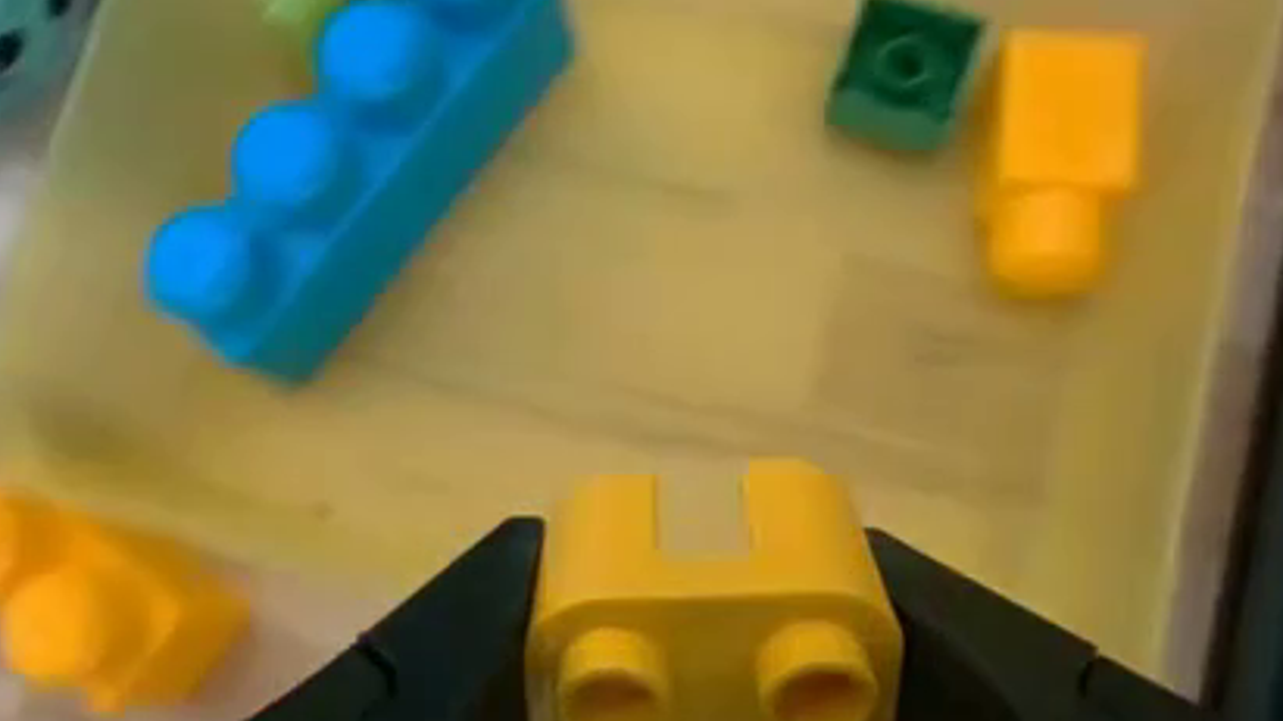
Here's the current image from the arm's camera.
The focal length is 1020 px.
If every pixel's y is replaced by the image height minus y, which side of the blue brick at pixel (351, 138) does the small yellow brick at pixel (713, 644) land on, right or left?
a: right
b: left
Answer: a
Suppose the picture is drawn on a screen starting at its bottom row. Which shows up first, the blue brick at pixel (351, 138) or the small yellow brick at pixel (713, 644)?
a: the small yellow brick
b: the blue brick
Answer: a
